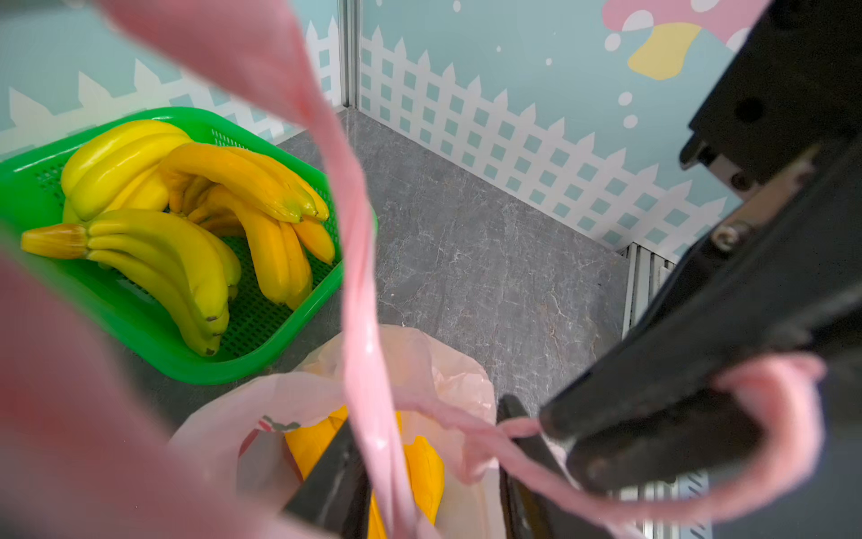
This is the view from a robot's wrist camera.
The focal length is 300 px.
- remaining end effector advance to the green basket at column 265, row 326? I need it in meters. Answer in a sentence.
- It's 0.24 m.
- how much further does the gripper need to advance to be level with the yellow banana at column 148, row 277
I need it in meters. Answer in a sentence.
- I'd say 0.23 m.
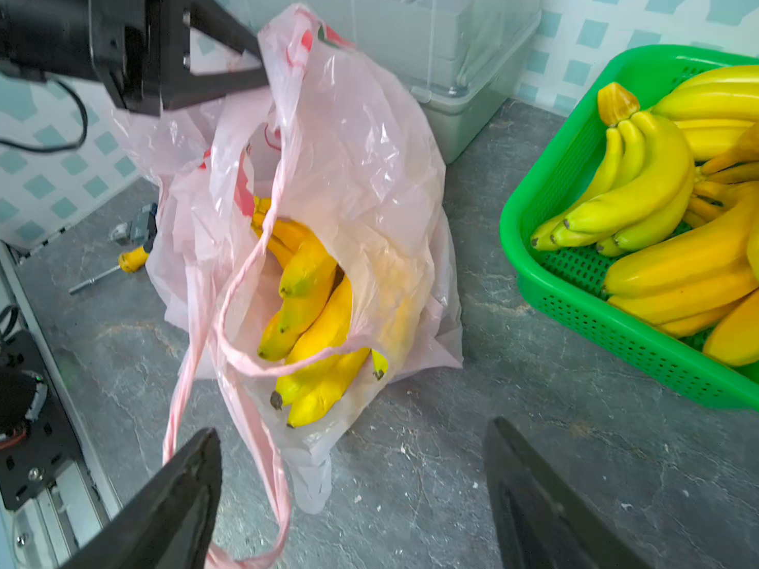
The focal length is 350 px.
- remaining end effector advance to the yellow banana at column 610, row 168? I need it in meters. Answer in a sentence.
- It's 0.33 m.
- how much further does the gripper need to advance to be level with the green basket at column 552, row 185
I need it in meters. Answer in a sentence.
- I'd say 0.30 m.
